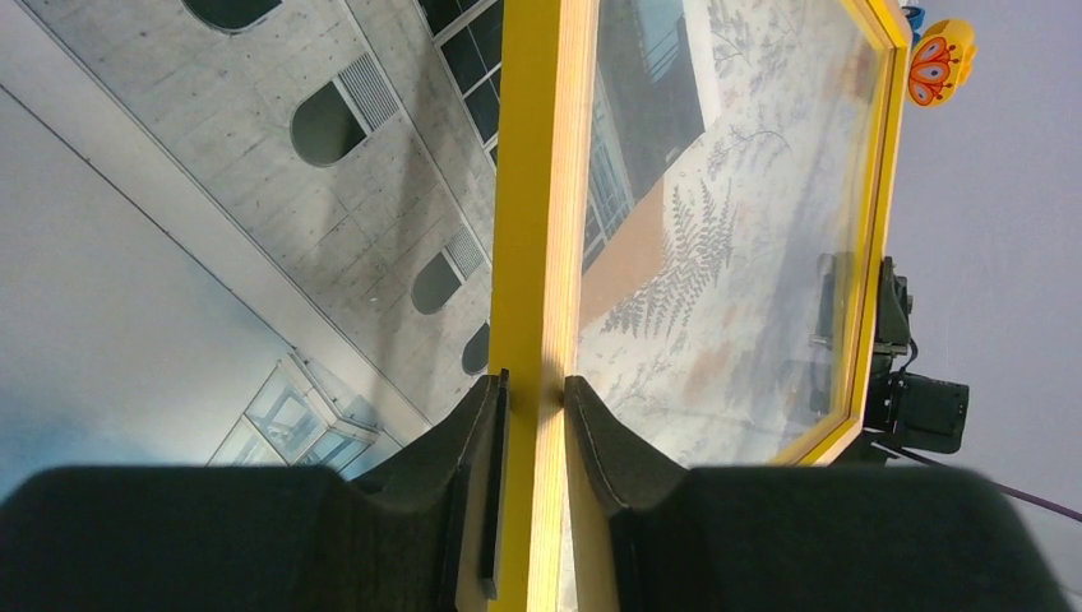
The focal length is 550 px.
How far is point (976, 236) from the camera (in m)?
0.64
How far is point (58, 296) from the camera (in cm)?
10.6
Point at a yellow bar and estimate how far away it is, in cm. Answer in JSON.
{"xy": [550, 26], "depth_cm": 12.7}
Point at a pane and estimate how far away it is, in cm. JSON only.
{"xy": [459, 47], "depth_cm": 15.9}
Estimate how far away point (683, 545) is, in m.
0.04
